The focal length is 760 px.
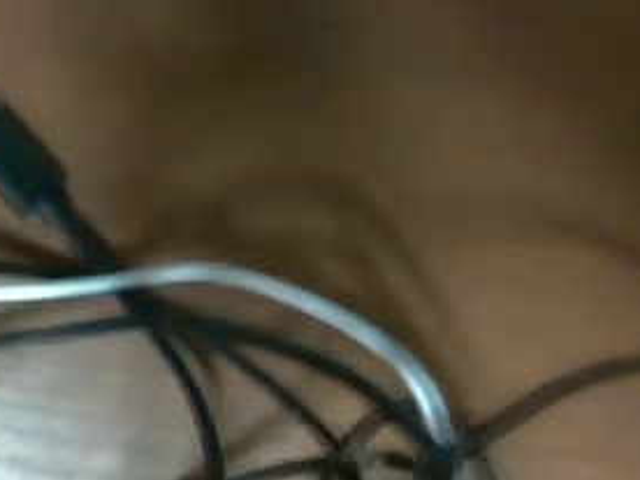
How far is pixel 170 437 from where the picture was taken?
0.204 metres

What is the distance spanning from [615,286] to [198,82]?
0.441ft

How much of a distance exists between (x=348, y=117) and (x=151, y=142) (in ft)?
0.183

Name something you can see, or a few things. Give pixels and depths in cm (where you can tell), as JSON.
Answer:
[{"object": "cables", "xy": [177, 332]}, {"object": "black plug", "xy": [1, 133], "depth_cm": 19.0}]

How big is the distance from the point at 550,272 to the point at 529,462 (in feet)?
0.181

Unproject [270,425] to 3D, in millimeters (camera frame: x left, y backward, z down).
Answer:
(14, -212, 52)

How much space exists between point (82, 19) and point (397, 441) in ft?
0.484

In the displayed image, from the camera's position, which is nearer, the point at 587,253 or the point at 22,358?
the point at 22,358

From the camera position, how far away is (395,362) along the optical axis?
22.2 centimetres

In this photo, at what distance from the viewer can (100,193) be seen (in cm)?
20.0

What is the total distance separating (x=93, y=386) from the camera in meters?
0.198

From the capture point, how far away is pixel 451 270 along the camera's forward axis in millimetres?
227

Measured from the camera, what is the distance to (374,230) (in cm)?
22.1

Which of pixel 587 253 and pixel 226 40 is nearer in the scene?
pixel 226 40

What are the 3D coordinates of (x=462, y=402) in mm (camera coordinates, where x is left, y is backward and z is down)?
(-39, -228, 47)

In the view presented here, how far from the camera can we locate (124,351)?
0.657ft

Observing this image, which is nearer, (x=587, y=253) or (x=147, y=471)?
(x=147, y=471)

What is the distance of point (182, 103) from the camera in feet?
0.678
